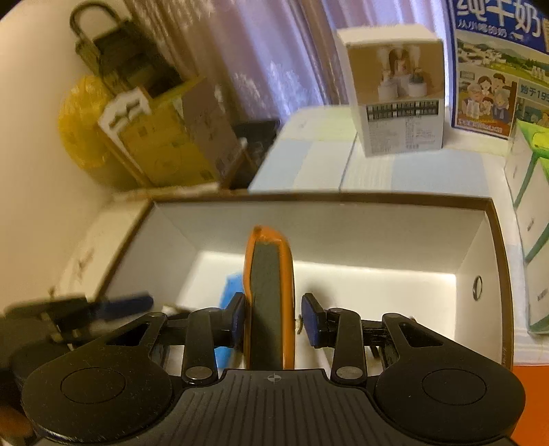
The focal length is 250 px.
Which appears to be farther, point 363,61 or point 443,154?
point 443,154

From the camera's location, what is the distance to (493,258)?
0.127 m

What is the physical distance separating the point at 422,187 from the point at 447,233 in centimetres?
15.2

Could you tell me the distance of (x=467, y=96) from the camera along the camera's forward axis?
0.913ft

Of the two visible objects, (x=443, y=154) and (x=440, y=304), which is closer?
(x=440, y=304)

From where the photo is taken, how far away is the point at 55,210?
1.003 meters

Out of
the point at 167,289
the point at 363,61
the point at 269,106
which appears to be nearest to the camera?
the point at 363,61

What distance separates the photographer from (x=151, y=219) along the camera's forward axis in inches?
11.03

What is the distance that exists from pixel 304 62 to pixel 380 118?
1119 mm

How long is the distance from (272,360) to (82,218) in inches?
59.68

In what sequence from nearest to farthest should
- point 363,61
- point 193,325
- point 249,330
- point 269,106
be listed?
1. point 193,325
2. point 249,330
3. point 363,61
4. point 269,106

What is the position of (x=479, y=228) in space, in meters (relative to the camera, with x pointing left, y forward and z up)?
(-0.161, 0.154, 0.007)

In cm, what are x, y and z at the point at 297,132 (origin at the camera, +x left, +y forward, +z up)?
(-4.6, 46.5, 20.1)

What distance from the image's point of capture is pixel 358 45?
0.745ft

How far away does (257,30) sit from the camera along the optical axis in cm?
102.5

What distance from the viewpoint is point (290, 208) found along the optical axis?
0.216 m

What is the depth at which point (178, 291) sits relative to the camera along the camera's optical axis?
327 millimetres

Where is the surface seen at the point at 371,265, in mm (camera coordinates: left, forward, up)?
(-102, 254, -29)

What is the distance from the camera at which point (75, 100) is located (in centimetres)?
84.5

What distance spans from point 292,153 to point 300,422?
0.432 meters

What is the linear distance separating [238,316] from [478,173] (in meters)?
0.377

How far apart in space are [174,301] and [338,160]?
1.052ft

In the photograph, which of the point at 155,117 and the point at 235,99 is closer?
the point at 155,117
